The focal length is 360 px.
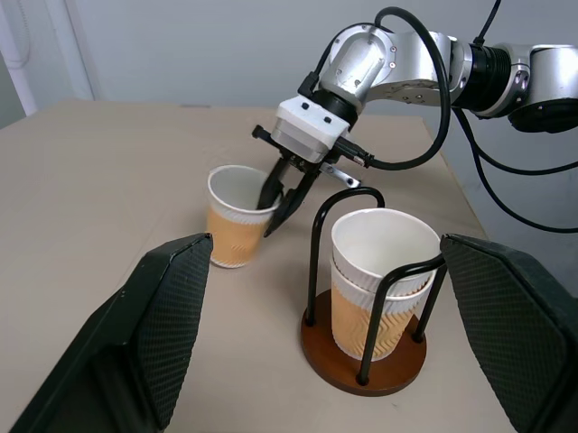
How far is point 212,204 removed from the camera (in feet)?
1.058

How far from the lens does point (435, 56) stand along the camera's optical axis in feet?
0.933

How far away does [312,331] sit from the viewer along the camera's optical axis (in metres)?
0.301

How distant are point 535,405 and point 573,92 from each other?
34.6 cm

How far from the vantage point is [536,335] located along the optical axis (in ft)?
0.210

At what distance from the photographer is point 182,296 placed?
79 millimetres

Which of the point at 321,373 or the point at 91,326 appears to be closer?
the point at 91,326

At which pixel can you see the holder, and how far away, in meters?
(366, 358), 0.247 meters

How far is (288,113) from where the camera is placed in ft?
0.870

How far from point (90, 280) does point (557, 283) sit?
14.77 inches

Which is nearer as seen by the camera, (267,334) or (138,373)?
(138,373)

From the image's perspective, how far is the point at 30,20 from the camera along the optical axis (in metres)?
0.795

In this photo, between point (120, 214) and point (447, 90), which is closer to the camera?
point (447, 90)

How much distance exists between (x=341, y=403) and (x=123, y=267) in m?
0.248

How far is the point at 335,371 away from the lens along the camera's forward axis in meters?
0.272

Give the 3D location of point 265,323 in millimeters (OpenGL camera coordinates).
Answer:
(-20, -93, -315)

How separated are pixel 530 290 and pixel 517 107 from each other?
33.9 cm

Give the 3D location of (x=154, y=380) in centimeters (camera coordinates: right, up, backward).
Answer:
(-2.5, -3.0, -6.6)
